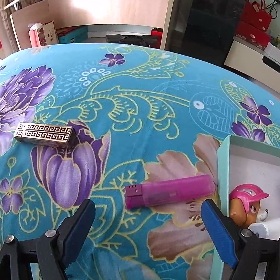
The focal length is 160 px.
What's the range from the camera to the translucent magenta plastic lighter at 169,192? [inches] Tell me briefly.
Answer:
Looks like 4.9 inches.
Across, is the translucent magenta plastic lighter at 169,192 bigger than 0.3 inches?
Answer:
yes
